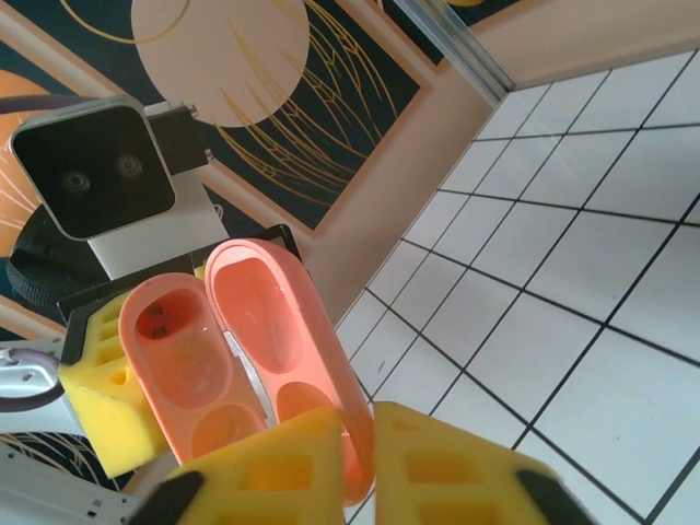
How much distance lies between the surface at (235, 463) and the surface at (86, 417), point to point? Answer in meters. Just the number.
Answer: 0.066
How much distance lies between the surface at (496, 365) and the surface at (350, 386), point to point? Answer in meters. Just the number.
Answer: 0.354
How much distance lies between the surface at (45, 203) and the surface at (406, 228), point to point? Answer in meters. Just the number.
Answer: 0.614
